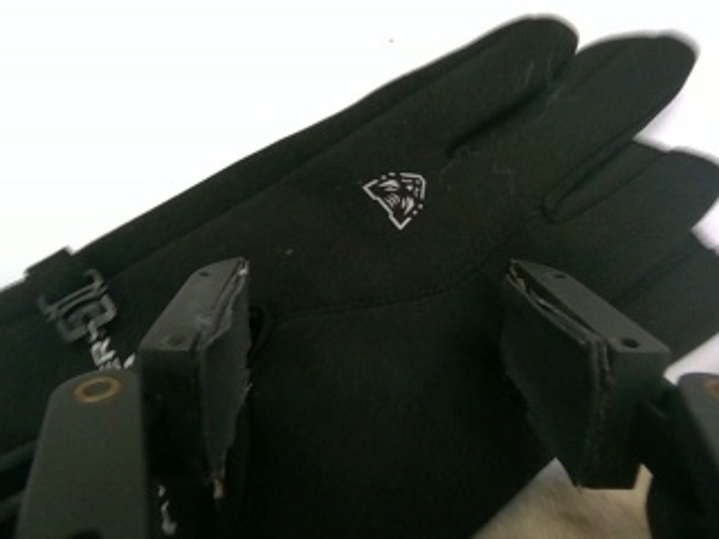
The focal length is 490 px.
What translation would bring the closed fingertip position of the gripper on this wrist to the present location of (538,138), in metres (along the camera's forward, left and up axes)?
(0.008, -0.040, 0.038)

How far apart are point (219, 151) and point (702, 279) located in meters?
0.122

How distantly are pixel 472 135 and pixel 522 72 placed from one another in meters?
0.023

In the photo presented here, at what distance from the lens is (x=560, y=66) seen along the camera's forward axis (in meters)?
0.130

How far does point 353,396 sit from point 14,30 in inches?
6.47

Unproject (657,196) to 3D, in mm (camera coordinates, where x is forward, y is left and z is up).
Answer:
(115, -68, 17)

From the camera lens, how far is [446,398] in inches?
3.77

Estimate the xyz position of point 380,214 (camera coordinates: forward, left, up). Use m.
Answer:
(0.109, -0.005, 0.012)

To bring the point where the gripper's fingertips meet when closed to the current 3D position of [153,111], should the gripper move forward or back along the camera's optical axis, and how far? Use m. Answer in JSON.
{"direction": "forward", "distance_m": 0.029}

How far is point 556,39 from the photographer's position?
129mm

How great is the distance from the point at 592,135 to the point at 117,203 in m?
0.123

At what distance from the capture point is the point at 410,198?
11.1 cm

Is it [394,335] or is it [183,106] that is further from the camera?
[183,106]

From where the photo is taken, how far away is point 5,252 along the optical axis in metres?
0.121

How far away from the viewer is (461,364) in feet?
0.323

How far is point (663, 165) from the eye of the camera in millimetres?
120

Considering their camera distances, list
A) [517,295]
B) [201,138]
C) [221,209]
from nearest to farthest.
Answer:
[517,295], [221,209], [201,138]

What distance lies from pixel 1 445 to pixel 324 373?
0.201ft

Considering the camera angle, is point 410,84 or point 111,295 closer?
point 111,295

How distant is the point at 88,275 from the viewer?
0.324ft

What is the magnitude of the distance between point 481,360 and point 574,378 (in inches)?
1.13

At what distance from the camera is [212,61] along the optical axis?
0.151 meters

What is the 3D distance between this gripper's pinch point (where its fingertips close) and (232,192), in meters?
0.041

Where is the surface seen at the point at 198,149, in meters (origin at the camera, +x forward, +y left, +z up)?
(0.137, 0.046, 0.034)

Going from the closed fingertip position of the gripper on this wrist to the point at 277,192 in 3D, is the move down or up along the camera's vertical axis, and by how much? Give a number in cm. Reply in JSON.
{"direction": "up", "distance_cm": 2.4}

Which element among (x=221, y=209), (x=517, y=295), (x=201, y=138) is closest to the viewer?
(x=517, y=295)
